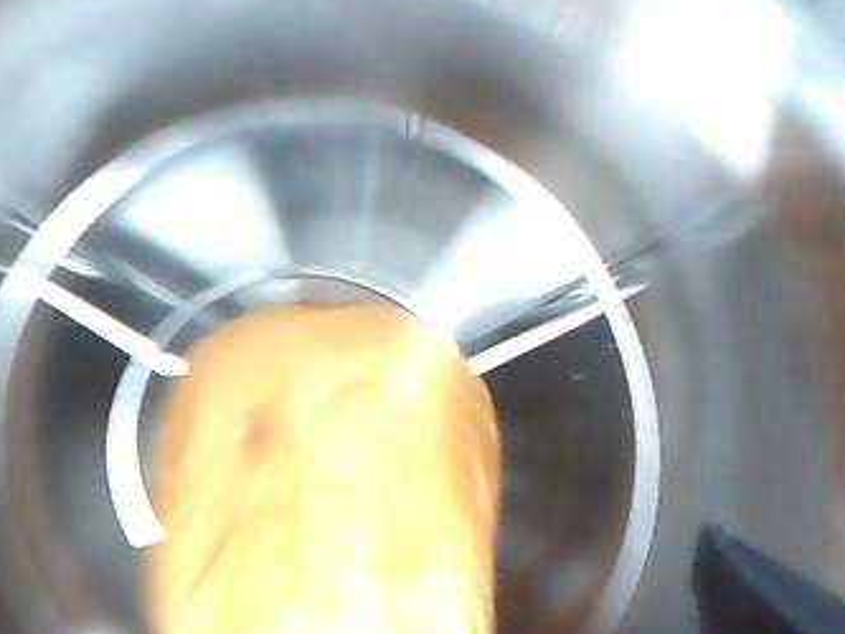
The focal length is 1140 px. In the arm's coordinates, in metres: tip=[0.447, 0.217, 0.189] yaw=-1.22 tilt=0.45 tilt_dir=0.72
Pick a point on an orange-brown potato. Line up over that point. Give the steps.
Orange-brown potato: at (326, 609)
Spot straight below the gripper: (318, 553)
Gap right in the image ≈ 0.001 m
Gap up in the image ≈ -0.007 m
Image right, in the arm's axes = (cos(yaw), sin(yaw)) = (cos(-1.22), sin(-1.22)) = (0.344, -0.939)
Image up, in the arm's axes = (-sin(yaw), cos(yaw)) = (0.939, 0.344)
Move = gap right × image right + gap up × image up = 0.001 × (0.344, -0.939) + (-0.007) × (0.939, 0.344) = (-0.006, -0.003) m
Target = tip + move = (0.447, 0.217) + (-0.006, -0.003) = (0.441, 0.214) m
Length of the move = √((-0.006)² + (-0.003)²) = 0.007 m
Lined up before moving (within 0.02 m)? 0.007 < 0.02, so yes
